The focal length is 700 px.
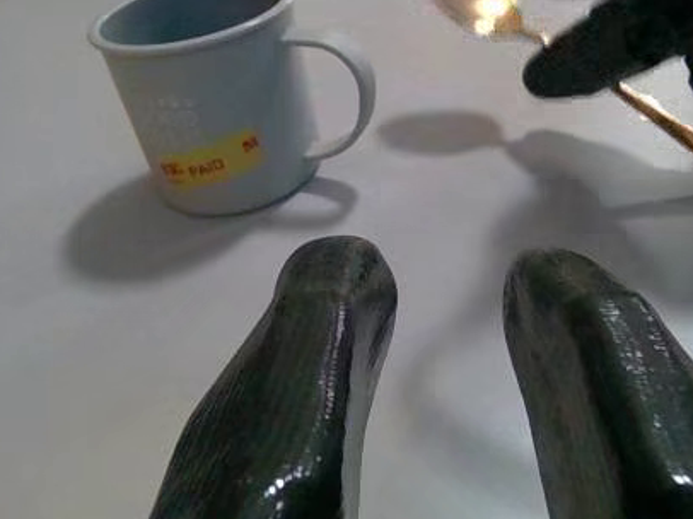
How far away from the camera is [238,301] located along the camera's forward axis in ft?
0.828

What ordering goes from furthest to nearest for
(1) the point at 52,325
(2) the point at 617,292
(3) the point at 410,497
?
(1) the point at 52,325
(3) the point at 410,497
(2) the point at 617,292

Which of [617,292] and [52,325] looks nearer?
[617,292]

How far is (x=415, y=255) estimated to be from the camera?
0.254 metres

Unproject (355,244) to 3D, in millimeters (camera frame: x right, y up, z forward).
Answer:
(1, 2, 94)

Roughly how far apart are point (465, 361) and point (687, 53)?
130mm

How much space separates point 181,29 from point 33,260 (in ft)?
0.381

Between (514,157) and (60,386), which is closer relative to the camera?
(60,386)

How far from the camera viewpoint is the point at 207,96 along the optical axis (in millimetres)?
255

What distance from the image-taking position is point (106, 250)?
28.9 centimetres

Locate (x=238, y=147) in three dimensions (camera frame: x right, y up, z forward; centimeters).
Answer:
(-4.2, 4.4, 27.2)

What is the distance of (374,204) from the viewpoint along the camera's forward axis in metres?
0.283

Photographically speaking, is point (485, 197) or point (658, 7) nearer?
point (658, 7)

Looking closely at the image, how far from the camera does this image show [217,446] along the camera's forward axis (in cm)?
6.3

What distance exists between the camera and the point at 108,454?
0.692 feet

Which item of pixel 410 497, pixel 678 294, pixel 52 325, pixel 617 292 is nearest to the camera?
pixel 617 292

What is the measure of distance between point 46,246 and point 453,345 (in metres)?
0.182

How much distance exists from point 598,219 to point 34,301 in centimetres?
21.4

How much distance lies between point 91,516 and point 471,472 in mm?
103

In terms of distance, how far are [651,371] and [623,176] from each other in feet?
0.725

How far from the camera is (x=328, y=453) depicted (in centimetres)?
6.2

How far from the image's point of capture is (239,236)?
282 millimetres

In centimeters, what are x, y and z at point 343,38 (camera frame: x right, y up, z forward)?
(-0.1, 8.3, 25.7)
